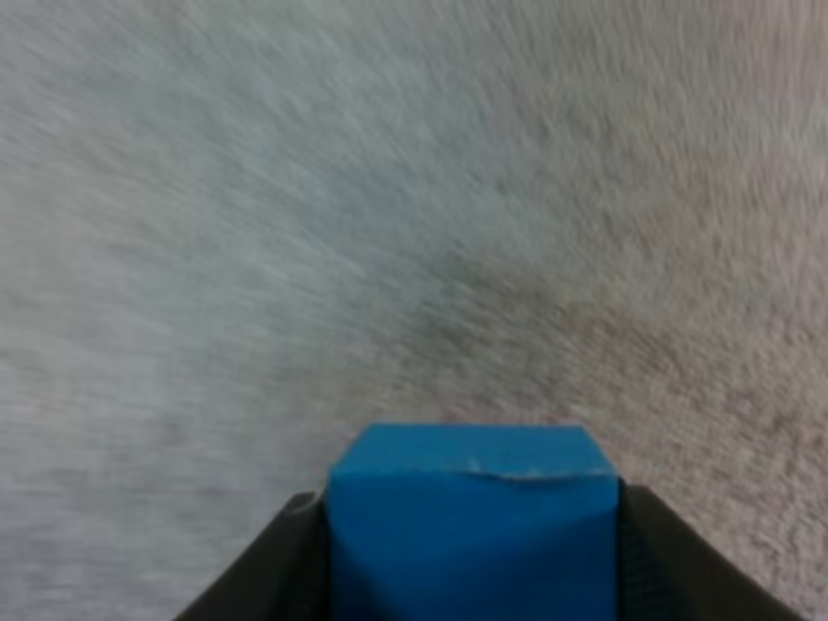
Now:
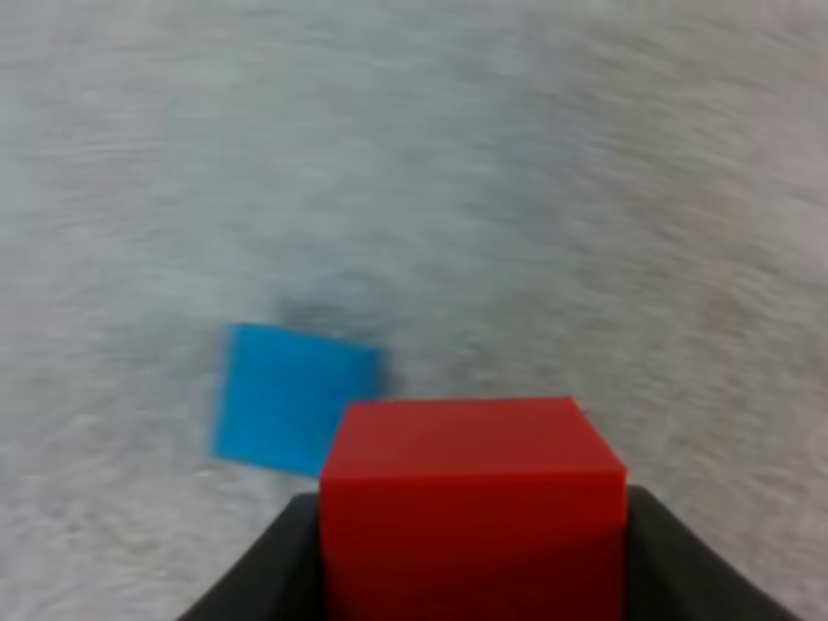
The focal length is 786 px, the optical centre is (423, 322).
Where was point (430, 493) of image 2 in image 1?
moved
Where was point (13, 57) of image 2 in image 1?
out of view
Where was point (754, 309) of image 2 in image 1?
[471, 332]
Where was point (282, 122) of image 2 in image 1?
out of view
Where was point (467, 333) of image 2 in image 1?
[138, 404]
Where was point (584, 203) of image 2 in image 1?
[257, 229]
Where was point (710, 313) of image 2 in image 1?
[422, 343]
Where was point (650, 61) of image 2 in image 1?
[310, 48]
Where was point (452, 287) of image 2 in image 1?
[112, 351]
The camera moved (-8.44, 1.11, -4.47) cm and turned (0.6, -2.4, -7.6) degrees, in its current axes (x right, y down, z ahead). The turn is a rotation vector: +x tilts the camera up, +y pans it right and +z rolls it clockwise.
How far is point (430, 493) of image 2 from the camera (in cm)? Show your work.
Same point in image 1: it moved, so can't triangulate
Estimated depth ≈ 9.8 cm
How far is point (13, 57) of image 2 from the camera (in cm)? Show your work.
Same point in image 1: out of view, so can't triangulate
Estimated depth ≈ 27.6 cm
